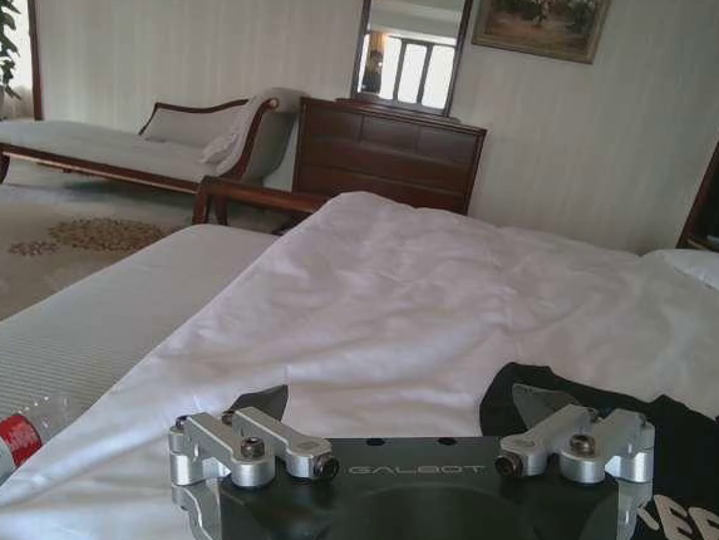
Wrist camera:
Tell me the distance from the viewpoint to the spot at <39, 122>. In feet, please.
11.3 feet
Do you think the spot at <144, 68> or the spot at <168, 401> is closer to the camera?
the spot at <168, 401>
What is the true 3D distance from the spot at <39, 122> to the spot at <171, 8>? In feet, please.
3.9 feet
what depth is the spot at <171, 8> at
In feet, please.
11.4 feet
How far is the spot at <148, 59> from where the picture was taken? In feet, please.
11.8 feet
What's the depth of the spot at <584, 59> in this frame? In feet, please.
10.5 feet
